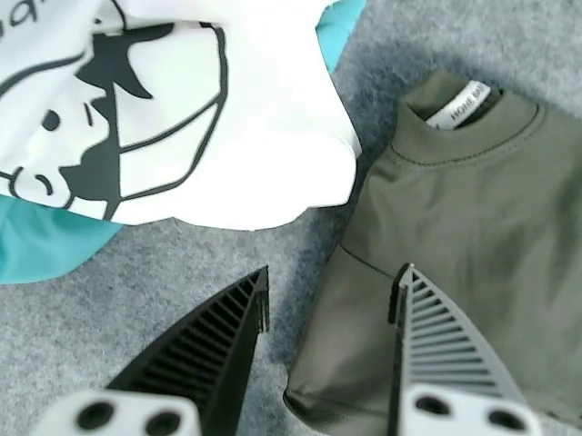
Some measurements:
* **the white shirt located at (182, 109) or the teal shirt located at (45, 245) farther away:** the teal shirt
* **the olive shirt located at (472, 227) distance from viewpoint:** 21.6 cm
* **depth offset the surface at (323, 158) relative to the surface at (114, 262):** -4.9 cm
